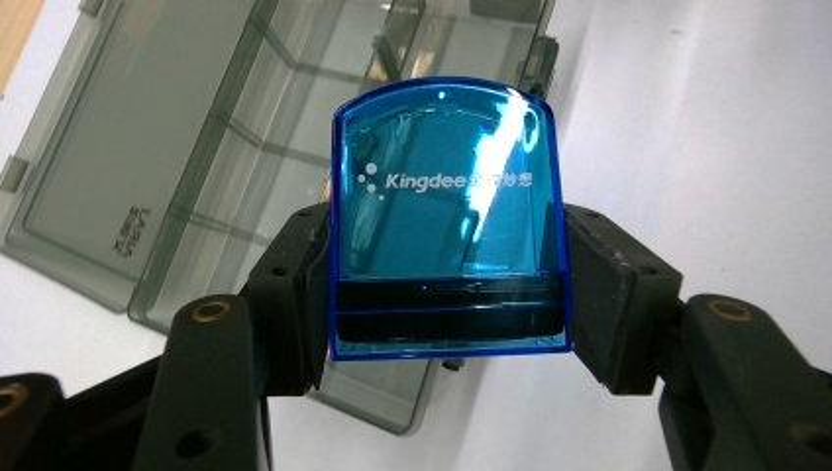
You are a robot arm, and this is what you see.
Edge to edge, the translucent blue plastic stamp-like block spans 0.05 m.
